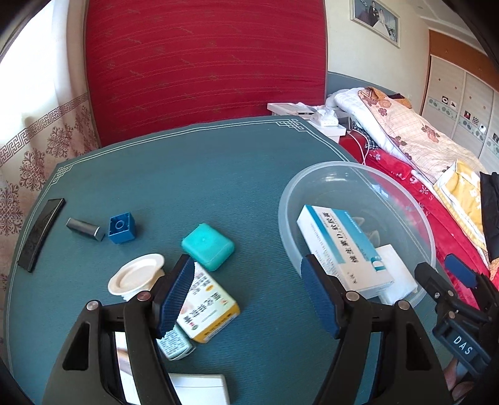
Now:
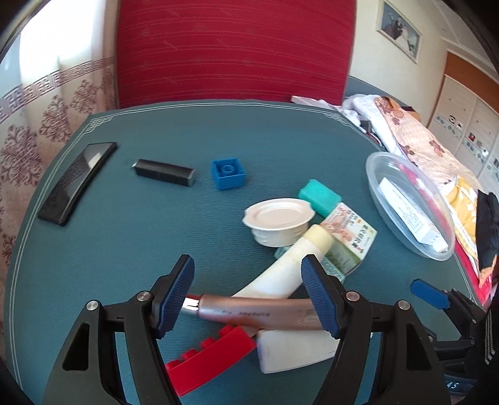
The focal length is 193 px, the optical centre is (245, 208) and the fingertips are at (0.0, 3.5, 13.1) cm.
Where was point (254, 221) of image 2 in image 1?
[115, 286]
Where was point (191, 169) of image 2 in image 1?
[97, 227]
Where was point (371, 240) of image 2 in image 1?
[219, 314]
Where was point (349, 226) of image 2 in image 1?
[189, 296]
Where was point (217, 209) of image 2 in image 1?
[109, 266]
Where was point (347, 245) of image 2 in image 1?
[179, 319]
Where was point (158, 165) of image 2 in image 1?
[79, 225]
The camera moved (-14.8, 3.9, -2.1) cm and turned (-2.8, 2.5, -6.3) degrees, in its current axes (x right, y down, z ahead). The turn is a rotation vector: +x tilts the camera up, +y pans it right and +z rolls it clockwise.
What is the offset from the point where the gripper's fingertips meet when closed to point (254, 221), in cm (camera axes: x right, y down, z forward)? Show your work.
In image 1: (115, 286)
Lens distortion: too large to triangulate
Depth: about 16.2 cm
Right of the camera = (x - centre x) * depth / focal length = (254 - 245) * 16.2 / 193 = 0.8 cm
Down from the camera = (y - centre y) * depth / focal length = (221 - 208) * 16.2 / 193 = 1.1 cm
Offset = (right, down, depth) - fingertips = (0.8, 1.1, 16.2) - (0.0, 3.5, 13.1) = (0.8, -2.4, 3.1) cm
Is that point where the fingertips would close? no
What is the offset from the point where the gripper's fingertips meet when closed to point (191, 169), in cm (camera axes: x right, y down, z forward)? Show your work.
In image 1: (97, 227)
Lens distortion: too large to triangulate
Depth: about 21.5 cm
Right of the camera: about -6.2 cm
Down from the camera: about -4.5 cm
Offset = (right, down, depth) - fingertips = (-6.2, -4.5, 21.5) - (0.0, 3.5, 13.1) = (-6.2, -8.0, 8.4) cm
Is that point where the fingertips would close? no
